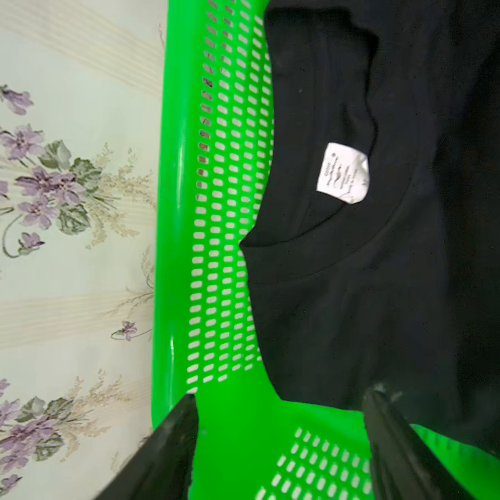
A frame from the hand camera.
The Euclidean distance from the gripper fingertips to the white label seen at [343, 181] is 12 centimetres.
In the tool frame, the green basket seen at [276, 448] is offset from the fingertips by 1 centimetre to the left, 11 centimetres down and 5 centimetres forward.
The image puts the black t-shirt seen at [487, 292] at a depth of 14 centimetres.
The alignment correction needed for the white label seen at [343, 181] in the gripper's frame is 4 centimetres to the right and 4 centimetres up.
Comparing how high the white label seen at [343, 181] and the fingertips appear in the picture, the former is higher.
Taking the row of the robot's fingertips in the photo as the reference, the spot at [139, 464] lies below it.
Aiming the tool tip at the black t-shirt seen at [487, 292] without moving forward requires 10 centimetres to the right and 1 centimetre up.
